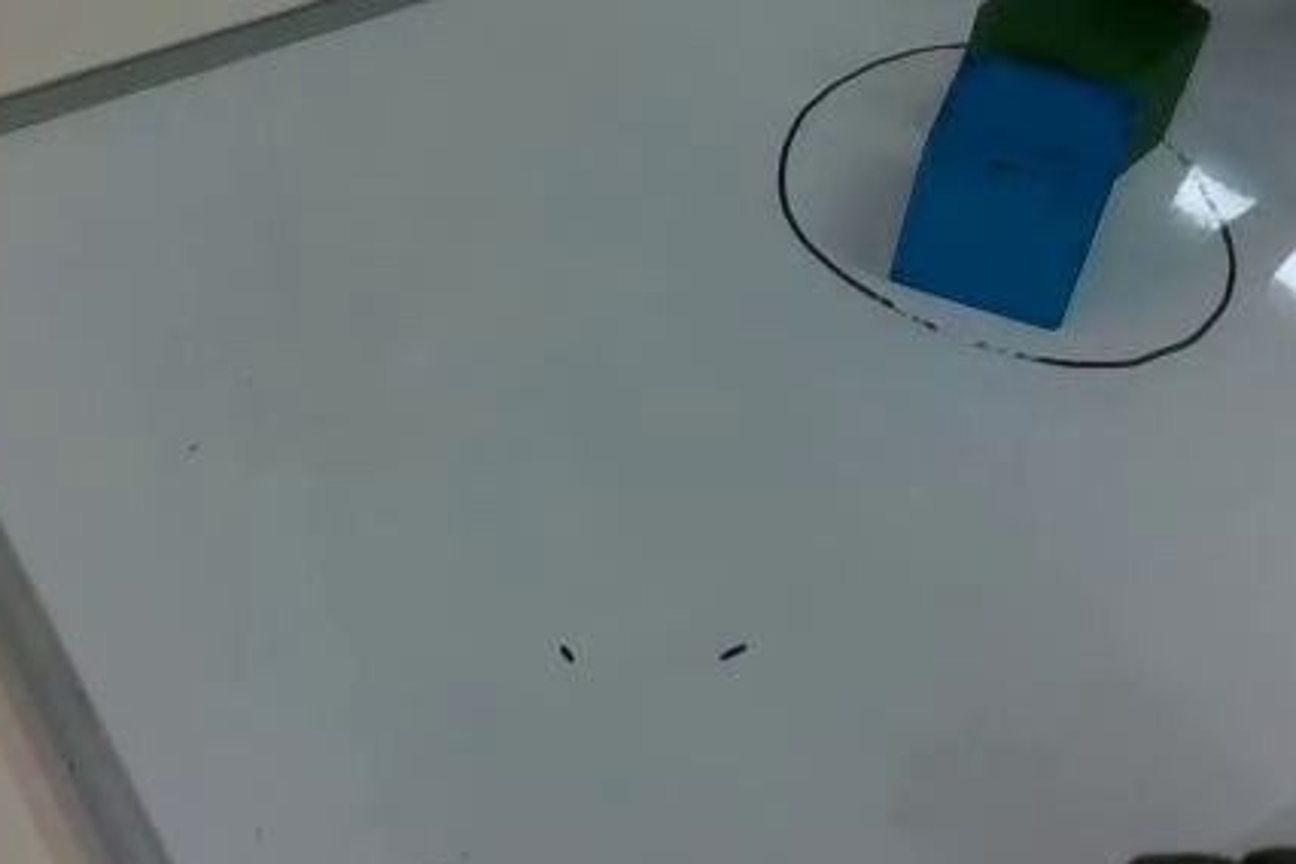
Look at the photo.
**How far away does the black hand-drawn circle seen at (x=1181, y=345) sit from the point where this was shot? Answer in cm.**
about 52.8 cm

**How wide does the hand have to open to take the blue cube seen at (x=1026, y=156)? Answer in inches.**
about 1.9 in

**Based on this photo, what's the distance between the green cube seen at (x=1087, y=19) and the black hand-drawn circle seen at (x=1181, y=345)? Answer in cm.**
about 9.7 cm

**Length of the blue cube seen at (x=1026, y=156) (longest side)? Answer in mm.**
about 68 mm

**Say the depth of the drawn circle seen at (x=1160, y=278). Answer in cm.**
about 54.5 cm

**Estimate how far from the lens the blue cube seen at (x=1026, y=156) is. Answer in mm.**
about 497 mm

